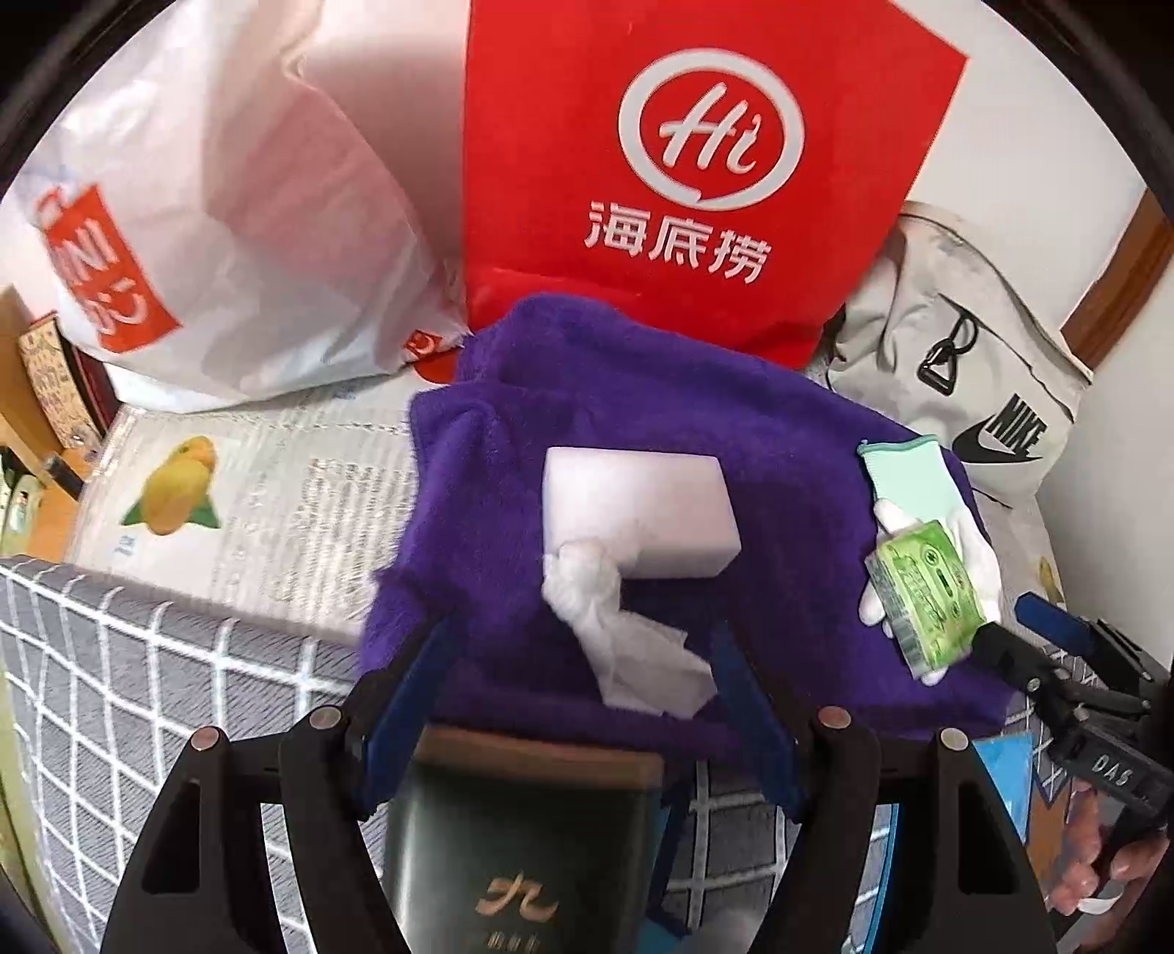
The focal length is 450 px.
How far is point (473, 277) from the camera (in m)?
0.231
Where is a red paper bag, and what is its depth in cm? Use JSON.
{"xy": [705, 162], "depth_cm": 15.5}
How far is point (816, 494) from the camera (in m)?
0.241
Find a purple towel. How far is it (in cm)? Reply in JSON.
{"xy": [661, 426], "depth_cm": 24.3}
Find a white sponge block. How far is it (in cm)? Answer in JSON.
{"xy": [639, 507], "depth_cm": 17.9}
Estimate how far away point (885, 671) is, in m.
0.193
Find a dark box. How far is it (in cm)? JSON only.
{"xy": [514, 845], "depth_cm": 9.6}
